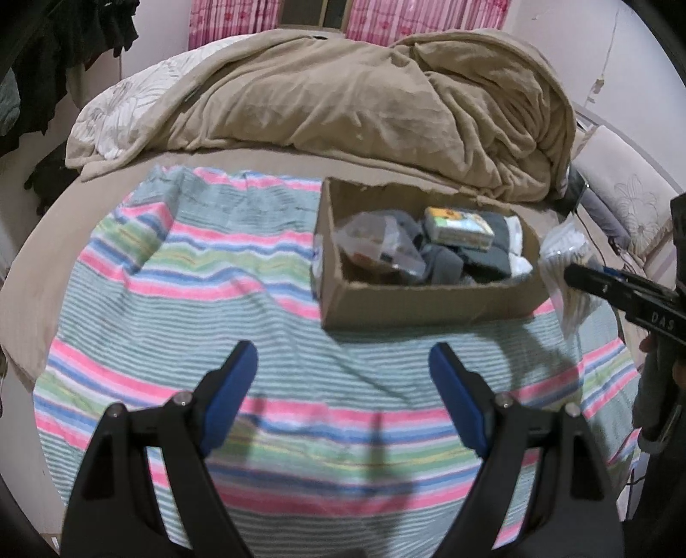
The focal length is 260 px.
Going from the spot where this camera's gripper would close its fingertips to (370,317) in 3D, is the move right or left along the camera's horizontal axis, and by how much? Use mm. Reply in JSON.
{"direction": "right", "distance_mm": 23}

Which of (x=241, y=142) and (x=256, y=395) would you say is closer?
(x=256, y=395)

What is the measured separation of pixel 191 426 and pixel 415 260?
0.594ft

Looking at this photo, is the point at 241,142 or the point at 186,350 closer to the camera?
the point at 186,350

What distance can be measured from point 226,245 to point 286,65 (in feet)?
1.357

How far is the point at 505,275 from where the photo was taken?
222 mm

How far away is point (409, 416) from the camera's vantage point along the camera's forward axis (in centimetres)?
18.5

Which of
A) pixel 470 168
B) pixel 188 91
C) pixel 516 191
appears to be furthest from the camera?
pixel 516 191

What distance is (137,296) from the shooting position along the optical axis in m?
0.190

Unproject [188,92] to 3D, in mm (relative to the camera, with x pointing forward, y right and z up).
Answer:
(341, -286, 348)

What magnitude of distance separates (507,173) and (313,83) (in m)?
0.440

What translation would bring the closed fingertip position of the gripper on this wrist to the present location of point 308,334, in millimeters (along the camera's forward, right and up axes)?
(57, -23, -6)

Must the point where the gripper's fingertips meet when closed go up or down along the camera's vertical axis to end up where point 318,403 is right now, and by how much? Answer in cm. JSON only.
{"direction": "down", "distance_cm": 4.8}

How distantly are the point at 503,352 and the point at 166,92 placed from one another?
0.680 m

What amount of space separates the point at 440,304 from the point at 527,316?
0.162 meters

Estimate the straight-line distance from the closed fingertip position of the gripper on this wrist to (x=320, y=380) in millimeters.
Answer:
61

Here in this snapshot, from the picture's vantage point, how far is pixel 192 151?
395 mm

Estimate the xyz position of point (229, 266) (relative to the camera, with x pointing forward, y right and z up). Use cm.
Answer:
(21.9, -9.9, 1.0)

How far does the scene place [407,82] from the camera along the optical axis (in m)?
0.408

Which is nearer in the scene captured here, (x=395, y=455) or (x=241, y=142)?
(x=395, y=455)

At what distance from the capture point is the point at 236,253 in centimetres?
24.6

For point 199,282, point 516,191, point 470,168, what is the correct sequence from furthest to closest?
1. point 516,191
2. point 470,168
3. point 199,282

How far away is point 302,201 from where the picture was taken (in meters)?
0.286

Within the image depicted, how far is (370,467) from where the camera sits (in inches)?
6.32

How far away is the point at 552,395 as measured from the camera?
20.6 centimetres

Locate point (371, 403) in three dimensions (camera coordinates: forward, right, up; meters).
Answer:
(0.181, 0.024, -0.095)

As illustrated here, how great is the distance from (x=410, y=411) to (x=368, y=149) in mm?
422
